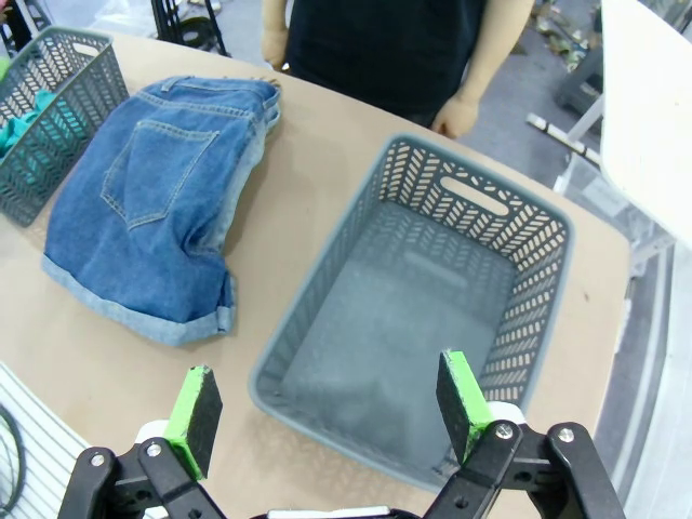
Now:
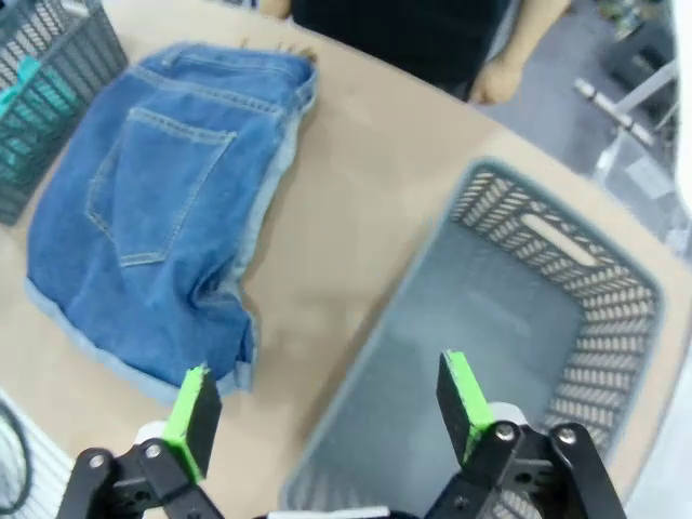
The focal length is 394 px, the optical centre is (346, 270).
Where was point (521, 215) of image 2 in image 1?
[440, 180]
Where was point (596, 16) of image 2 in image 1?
[546, 54]
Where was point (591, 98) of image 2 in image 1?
[545, 130]
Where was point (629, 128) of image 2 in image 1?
[583, 153]
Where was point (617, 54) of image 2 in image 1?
[567, 86]
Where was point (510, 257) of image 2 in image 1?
[442, 226]
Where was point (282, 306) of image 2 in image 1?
[256, 273]
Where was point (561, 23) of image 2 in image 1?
[514, 62]
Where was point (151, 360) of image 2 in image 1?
[149, 299]
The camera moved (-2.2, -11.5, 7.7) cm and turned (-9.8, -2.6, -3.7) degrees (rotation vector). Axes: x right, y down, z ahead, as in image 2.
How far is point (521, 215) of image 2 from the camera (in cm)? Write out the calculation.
Same point in image 1: (440, 180)
Lens distortion: too large to triangulate
Estimated depth ≈ 31.8 cm
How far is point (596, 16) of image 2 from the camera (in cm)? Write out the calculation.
Same point in image 1: (546, 54)
Lens distortion: too large to triangulate
Estimated depth ≈ 165.4 cm
